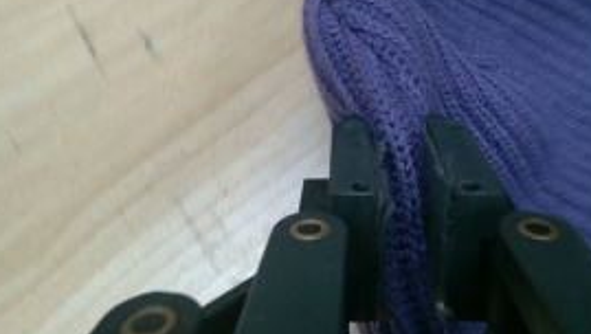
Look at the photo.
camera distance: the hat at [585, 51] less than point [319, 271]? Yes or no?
No.
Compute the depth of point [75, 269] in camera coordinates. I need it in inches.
7.1 in.
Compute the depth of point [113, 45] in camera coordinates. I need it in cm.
20.0 cm.
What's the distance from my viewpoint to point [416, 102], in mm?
105 mm.
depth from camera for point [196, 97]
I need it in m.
0.188 m.
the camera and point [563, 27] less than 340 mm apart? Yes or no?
Yes.
